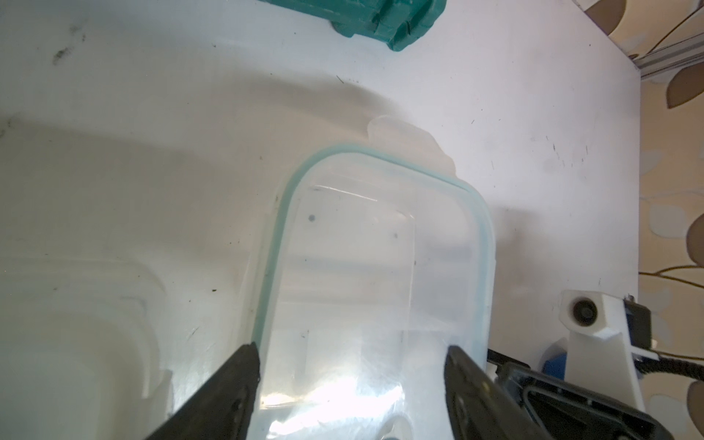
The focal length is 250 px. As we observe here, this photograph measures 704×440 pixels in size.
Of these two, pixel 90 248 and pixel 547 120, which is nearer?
pixel 90 248

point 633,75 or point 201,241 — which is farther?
point 633,75

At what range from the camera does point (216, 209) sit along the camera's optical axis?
14.6 cm

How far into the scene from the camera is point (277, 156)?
0.531ft

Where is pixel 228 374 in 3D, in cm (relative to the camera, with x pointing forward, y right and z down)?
(7.6, -3.8, 4.5)

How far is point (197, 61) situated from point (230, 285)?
12.5 centimetres

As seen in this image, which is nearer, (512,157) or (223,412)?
(223,412)

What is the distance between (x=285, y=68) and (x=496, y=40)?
0.251 meters

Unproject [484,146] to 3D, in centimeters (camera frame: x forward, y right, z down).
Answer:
(26.0, 14.2, -7.3)

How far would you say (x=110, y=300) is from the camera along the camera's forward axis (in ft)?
0.408

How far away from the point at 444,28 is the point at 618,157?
0.427 m

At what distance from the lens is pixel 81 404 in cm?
12.0

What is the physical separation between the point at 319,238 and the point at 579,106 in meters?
0.441

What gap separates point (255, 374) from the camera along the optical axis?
92mm

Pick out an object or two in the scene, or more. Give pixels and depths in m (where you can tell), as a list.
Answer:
- green-rimmed clear lid (373,266)
- blurred clear tub (77,324)
- white table (151,133): 0.132 m
- teal case (362,19): 0.161 m

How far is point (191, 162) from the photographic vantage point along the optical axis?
0.140m

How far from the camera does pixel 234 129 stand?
15.0cm

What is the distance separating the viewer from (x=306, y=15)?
17.2cm
